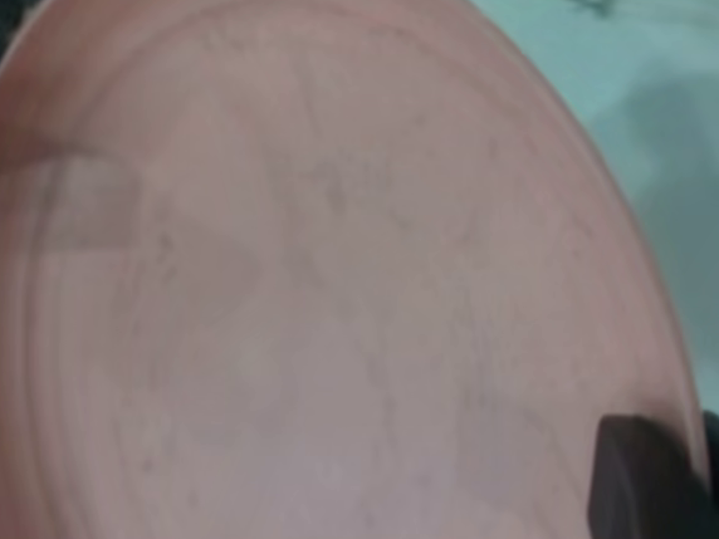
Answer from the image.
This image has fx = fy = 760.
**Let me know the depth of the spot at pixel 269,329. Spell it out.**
Nineteen centimetres

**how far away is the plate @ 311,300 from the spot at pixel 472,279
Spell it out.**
Four centimetres

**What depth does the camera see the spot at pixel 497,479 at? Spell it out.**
Sixteen centimetres

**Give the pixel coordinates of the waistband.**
Not in view

